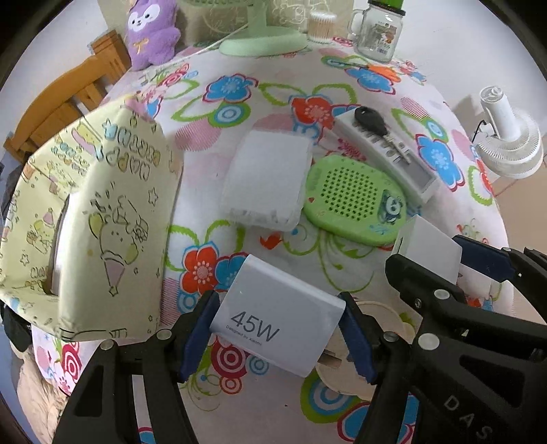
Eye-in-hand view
Where in the image can you see the flowered tablecloth? If something is missing from the image, reply null.
274,85
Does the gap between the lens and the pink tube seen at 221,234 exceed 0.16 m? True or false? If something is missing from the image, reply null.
null
